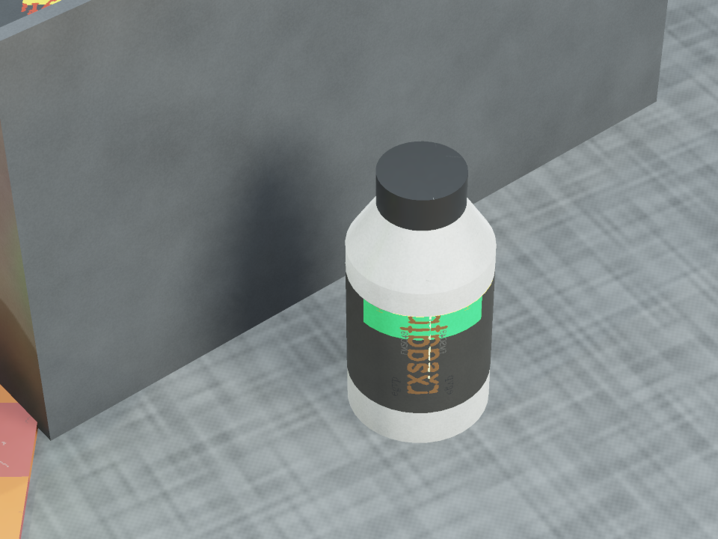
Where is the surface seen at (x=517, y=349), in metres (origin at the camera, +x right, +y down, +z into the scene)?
(0.058, 0.029, 0.756)

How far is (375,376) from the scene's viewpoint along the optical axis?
0.71 meters

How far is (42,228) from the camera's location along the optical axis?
66.5 cm

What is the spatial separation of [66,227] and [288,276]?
115 millimetres

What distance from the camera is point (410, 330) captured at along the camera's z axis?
2.250 feet

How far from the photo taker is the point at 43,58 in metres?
0.63

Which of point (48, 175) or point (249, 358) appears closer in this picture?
point (48, 175)

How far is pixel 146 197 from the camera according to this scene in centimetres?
69.0

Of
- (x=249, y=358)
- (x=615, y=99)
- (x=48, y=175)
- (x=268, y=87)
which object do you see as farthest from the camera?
(x=615, y=99)

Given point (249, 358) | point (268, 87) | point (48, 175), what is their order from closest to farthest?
point (48, 175) < point (268, 87) < point (249, 358)

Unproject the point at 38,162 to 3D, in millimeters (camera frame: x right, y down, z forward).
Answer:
(-100, -33, 648)

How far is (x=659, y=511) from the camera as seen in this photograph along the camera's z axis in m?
0.70

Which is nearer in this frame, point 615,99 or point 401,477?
point 401,477

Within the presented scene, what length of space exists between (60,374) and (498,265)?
0.18m

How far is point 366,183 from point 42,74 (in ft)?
0.55

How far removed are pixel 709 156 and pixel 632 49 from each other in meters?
0.05

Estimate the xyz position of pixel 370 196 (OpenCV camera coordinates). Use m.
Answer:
(0.004, -0.027, 0.770)

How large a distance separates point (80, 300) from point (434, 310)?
119 mm

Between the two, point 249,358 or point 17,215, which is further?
point 249,358

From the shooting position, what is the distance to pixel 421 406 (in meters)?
0.71

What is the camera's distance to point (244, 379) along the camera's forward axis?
746 mm

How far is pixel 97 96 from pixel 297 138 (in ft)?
0.32

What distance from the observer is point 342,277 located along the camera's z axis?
78.5 centimetres
